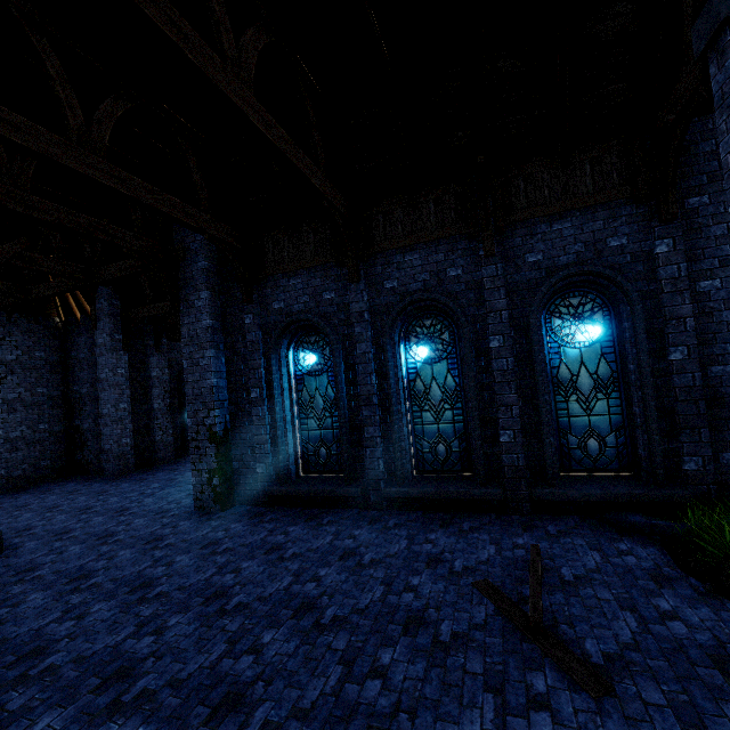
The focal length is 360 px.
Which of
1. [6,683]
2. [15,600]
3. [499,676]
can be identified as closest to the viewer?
[499,676]

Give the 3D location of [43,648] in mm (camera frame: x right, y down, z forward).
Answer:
(-4058, 3583, 4613)

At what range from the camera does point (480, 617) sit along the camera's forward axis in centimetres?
441

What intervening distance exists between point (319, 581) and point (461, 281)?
20.4ft

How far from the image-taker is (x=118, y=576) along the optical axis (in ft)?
20.9

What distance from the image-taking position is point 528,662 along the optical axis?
368 centimetres

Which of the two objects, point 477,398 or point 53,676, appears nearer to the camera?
point 53,676

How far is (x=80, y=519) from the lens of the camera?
9812 millimetres

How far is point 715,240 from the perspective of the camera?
6.37 m

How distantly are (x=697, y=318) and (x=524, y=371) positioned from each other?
9.73 feet

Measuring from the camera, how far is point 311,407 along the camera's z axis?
9438 millimetres

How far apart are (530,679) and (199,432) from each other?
8.57 metres

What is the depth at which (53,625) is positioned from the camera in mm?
5086

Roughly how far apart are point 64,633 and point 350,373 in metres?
6.27

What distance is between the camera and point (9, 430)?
14.5 meters

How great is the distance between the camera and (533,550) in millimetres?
5656

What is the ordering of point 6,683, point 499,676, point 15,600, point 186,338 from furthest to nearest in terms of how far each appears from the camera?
1. point 186,338
2. point 15,600
3. point 6,683
4. point 499,676

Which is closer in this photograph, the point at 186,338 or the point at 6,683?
the point at 6,683

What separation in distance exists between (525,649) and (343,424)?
5343 mm

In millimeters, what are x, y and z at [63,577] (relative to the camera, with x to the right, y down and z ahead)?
(-5379, 3793, 6508)

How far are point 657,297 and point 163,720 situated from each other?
29.9 ft

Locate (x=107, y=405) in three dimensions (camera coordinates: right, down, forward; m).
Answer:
(-10.75, 1.69, 15.26)

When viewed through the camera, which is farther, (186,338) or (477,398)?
(186,338)
